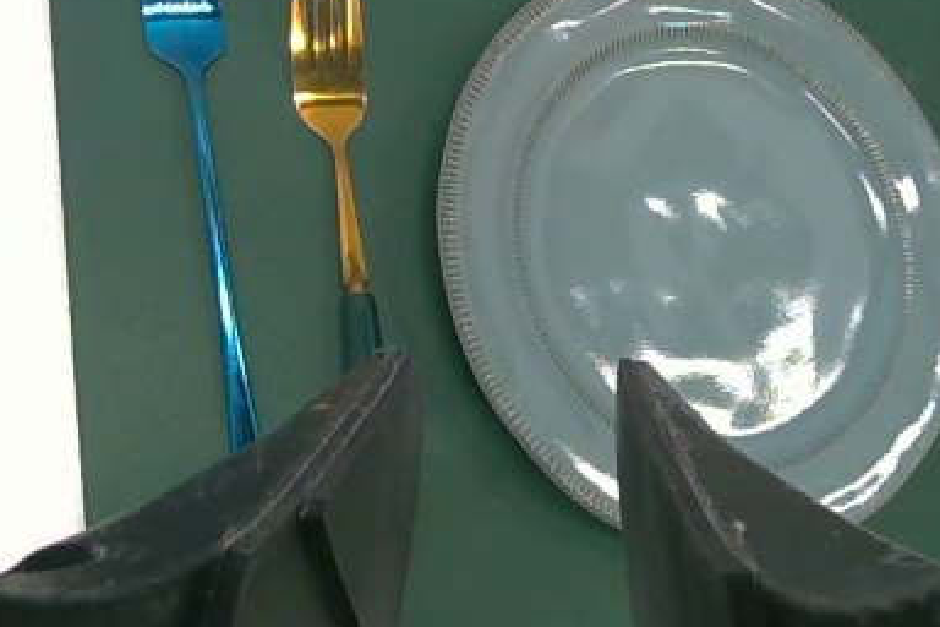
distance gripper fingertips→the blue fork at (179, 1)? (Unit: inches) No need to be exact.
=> 8 inches
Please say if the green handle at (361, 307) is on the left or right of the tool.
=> Left
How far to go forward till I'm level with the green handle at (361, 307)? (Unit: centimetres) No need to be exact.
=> 10 centimetres
